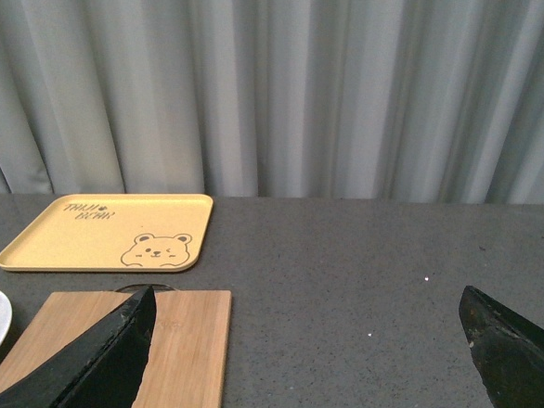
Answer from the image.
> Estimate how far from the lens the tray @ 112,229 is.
64.4 centimeters
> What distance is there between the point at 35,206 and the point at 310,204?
54.2 centimeters
